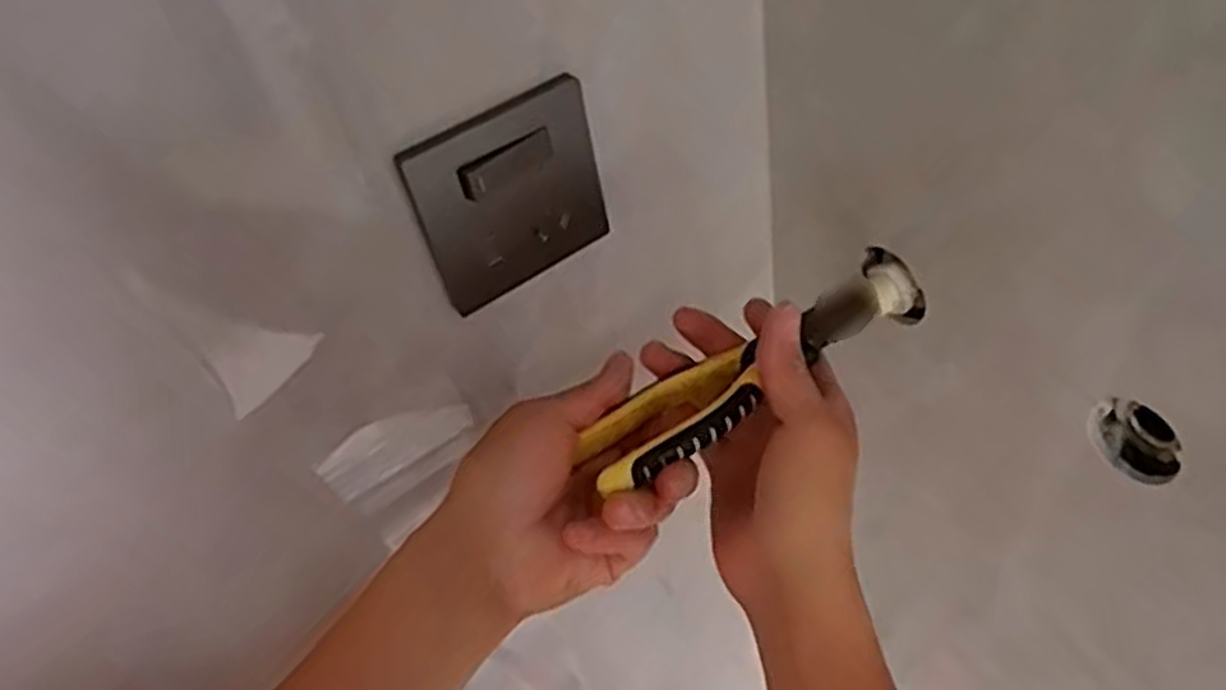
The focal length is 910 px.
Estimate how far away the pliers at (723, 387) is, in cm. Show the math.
Opposite edges: (577, 467), (902, 268)
Physical size across the view ≈ 19.4 cm
Size in the image = √((902 - 577)² + (467 - 268)²) = 381 px
Depth = focal length × physical size / size in the image = 910 × 19.4 / 381 = 46.3 cm
